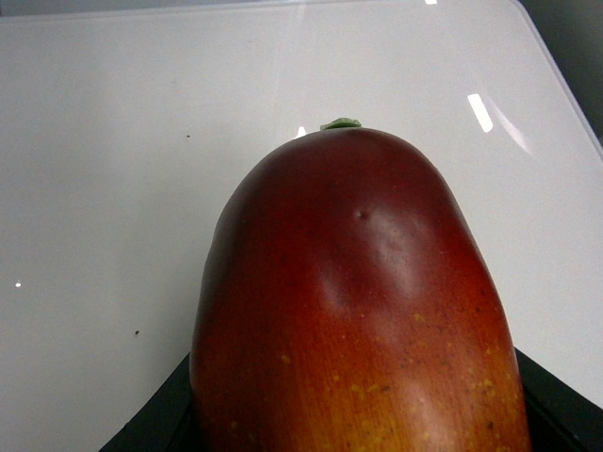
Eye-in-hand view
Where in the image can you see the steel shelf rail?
Not visible

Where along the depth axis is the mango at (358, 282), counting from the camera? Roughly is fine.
6cm

